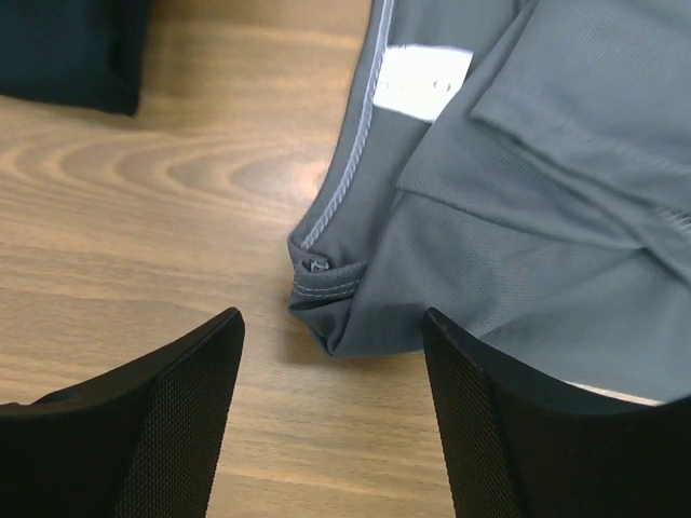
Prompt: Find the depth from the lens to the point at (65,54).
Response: approximately 0.124 m

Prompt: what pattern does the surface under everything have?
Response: It has a light brown wood grain pattern with curved, wavy lines.

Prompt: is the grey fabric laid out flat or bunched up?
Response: It's bunched up, with loose folds and creases.

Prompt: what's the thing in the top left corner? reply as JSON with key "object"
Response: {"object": "black item with a squared-off corner, partly out of frame"}

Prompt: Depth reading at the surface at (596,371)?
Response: approximately 0.162 m

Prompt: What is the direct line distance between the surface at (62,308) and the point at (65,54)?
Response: approximately 0.115 m

